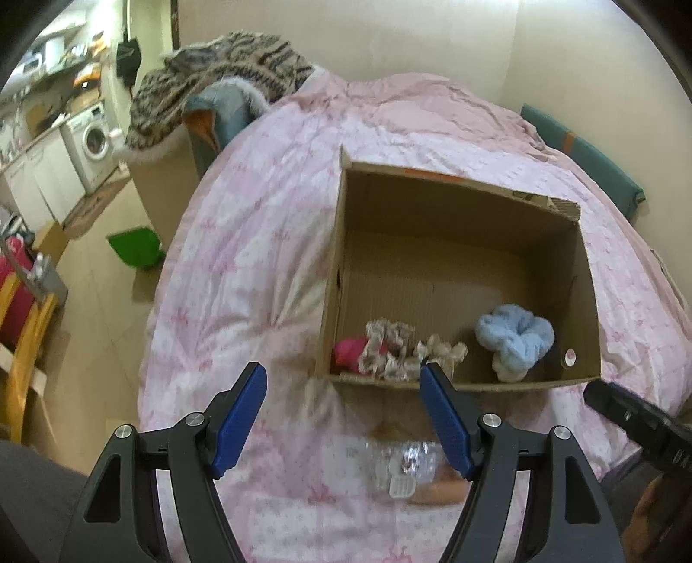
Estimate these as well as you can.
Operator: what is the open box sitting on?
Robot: It's on a bed with a pink and white patterned cover.
Operator: Which is the more faraway one, the spot at (306,396) or the green dustpan near (134,249)?
Robot: the green dustpan near (134,249)
Operator: In this picture, how far from the camera is the fluffy light-blue scrunchie near (515,340) (inches)?
Robot: roughly 8.7 inches
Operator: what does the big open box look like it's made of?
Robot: It looks like brown cardboard.
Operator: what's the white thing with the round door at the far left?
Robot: It's a front-loading washing machine.
Operator: In this picture, how far from the camera is the pink bed cover near (268,243) (inches)?
Robot: roughly 13.6 inches
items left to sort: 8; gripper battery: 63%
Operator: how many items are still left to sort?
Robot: There are 8 items left to sort.
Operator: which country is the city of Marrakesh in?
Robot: Morocco
Operator: Figure out whether the spot at (477,381) or the spot at (181,104) is nearer the camera.
Robot: the spot at (477,381)
